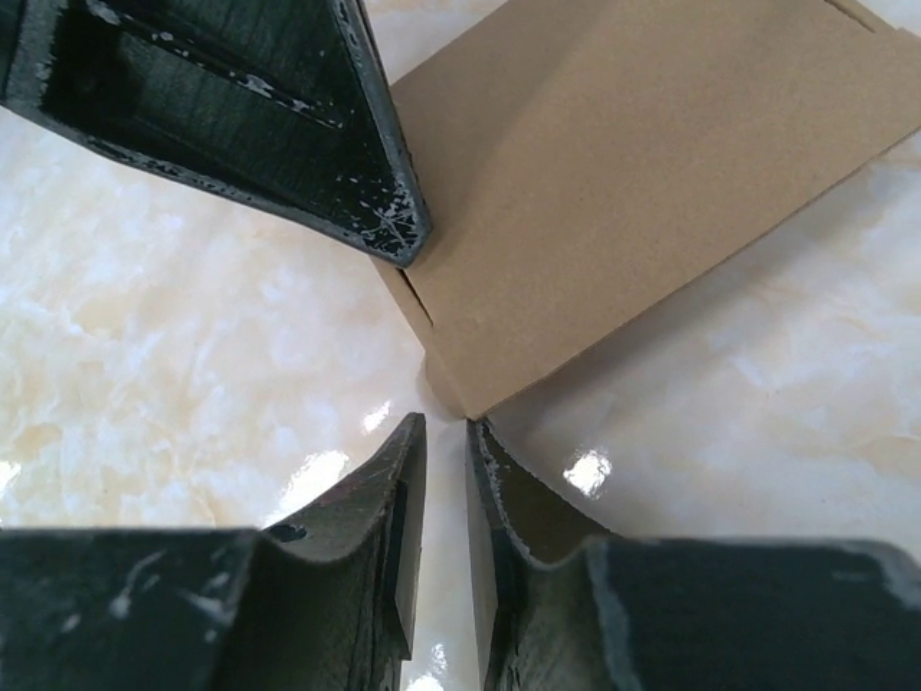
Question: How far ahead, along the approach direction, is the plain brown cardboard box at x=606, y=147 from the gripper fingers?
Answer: 52 mm

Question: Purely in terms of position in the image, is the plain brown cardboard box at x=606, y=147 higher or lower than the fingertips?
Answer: higher

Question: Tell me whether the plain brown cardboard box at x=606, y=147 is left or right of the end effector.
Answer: right

